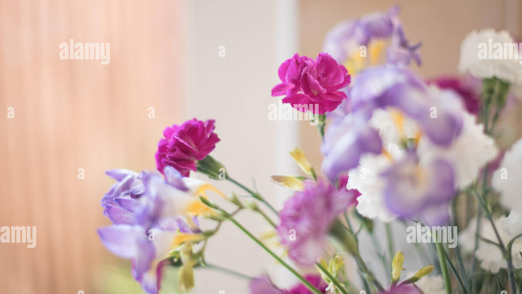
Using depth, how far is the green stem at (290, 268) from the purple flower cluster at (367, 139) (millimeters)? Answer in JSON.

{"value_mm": 120}

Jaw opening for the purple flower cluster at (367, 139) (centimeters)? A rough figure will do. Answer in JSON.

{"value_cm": 8}

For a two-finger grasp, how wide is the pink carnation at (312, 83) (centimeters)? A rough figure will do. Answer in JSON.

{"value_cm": 5}

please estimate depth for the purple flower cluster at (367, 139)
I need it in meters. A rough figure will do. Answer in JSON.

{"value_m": 0.30}

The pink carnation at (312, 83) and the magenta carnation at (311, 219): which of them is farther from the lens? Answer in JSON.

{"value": "pink carnation"}

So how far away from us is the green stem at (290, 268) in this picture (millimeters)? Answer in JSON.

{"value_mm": 368}

